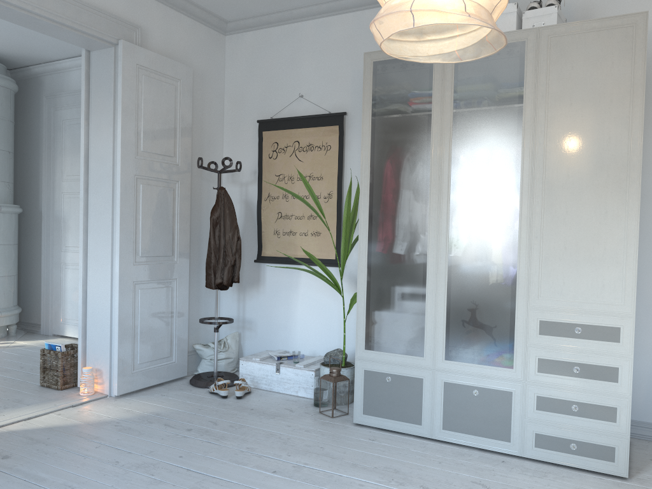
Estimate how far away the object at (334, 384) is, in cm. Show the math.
Endpoints: (331, 357), (330, 417)
Real size ~ 37.1 cm
Apparent size = sqrt((331 - 330)**2 + (417 - 357)**2) = 60 px
Focal length ~ 560 px
Depth = focal length * real size / apparent size = 560 * 37.1 / 60 = 346.3 cm
